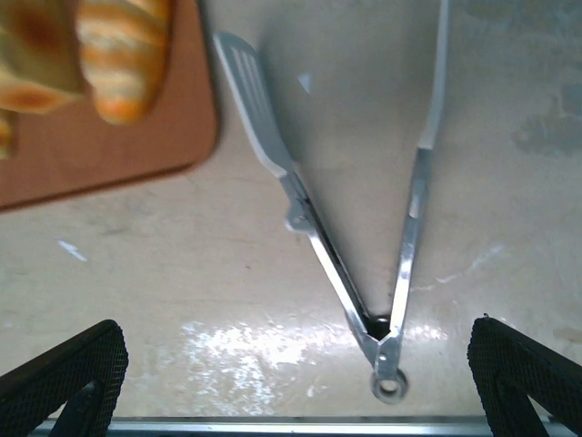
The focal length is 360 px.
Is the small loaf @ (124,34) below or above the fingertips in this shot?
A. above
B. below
A. above
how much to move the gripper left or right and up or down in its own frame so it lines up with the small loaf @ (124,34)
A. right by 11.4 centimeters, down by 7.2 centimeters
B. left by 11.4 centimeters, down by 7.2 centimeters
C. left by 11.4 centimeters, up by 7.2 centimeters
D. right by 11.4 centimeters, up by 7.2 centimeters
C. left by 11.4 centimeters, up by 7.2 centimeters
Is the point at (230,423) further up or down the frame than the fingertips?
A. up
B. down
B. down
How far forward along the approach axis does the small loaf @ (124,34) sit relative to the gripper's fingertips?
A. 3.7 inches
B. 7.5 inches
B. 7.5 inches
